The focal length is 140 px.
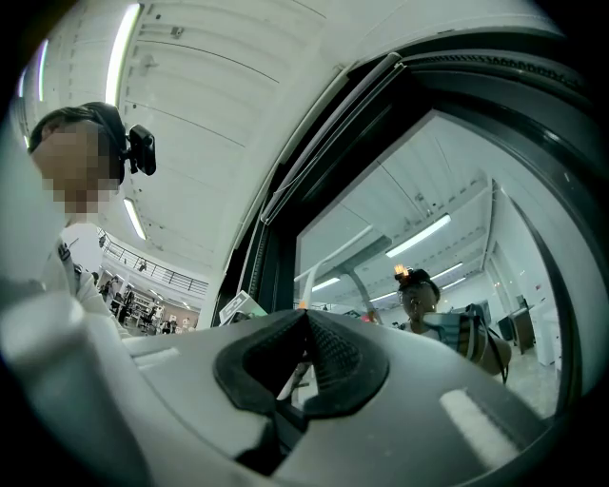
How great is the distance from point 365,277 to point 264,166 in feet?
11.679

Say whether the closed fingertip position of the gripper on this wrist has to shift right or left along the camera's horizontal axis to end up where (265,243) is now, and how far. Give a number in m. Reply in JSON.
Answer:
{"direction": "left", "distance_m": 0.171}

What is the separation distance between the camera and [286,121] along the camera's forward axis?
92.9 cm

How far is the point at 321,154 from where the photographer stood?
0.430 metres

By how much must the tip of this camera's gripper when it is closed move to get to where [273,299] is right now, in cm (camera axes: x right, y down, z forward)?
(-11.2, 18.3, 42.4)

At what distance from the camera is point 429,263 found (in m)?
3.220

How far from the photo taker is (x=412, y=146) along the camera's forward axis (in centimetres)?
117.4

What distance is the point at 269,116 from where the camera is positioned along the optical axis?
943mm

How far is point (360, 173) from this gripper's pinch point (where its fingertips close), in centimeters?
50.6

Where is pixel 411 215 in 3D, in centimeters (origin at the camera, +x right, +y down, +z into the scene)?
(169.6, -37.2, 193.5)

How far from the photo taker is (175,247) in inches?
110.47

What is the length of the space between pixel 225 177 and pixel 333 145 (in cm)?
166.6

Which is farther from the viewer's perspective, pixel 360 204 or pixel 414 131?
pixel 360 204

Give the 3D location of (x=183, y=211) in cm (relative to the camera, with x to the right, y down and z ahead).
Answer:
(-203.8, -46.2, 197.6)

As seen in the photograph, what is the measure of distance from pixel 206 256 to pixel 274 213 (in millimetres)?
3245

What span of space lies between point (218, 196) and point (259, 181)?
0.891 metres

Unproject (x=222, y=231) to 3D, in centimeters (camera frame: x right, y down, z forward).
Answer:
(-129.0, -11.7, 208.0)

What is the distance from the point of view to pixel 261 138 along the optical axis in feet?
3.489

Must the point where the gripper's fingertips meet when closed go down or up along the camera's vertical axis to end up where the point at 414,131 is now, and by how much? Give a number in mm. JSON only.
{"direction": "up", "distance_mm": 400}

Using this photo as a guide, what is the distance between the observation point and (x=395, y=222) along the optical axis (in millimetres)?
2082

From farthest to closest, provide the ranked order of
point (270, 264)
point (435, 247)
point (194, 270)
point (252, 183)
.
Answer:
point (194, 270) → point (435, 247) → point (252, 183) → point (270, 264)

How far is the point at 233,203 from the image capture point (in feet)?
5.243

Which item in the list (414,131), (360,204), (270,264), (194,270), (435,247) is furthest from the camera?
(194,270)

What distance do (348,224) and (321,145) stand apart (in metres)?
1.871

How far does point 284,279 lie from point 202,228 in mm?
2464

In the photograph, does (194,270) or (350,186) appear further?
(194,270)

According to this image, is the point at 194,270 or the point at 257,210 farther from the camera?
the point at 194,270
